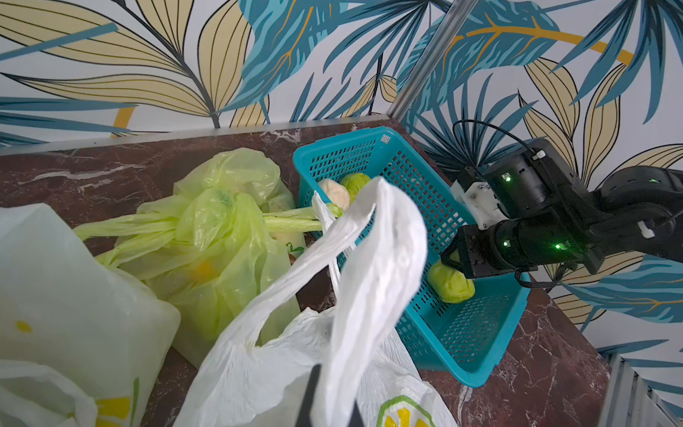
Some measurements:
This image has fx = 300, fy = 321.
**Question:** Between the spot at (x=416, y=160) and the spot at (x=285, y=9), which is nearer the lens? Reply in plain English.
**Answer:** Comparing the spot at (x=285, y=9) with the spot at (x=416, y=160), the nearer to the camera is the spot at (x=285, y=9).

**Question:** Compute the norm of the vector from the spot at (x=285, y=9) to the spot at (x=488, y=407). Report lengths in inches. A rough figure will do. Reply in plain English.
**Answer:** The distance from the spot at (x=285, y=9) to the spot at (x=488, y=407) is 25 in.

**Question:** The spot at (x=544, y=21) is how far from the camera (inches)? A rough figure will do. Reply in plain English.
**Answer:** The z-distance from the camera to the spot at (x=544, y=21) is 24 in.

**Question:** please estimate depth for the spot at (x=488, y=407)
Report lengths in inches. A rough figure will do. Reply in plain English.
**Answer:** The distance between the camera and the spot at (x=488, y=407) comes out to 18 in.

**Question:** Camera distance of the spot at (x=162, y=25) (inches)? A rough figure will do. Reply in plain English.
**Answer:** The spot at (x=162, y=25) appears at a camera distance of 15 in.

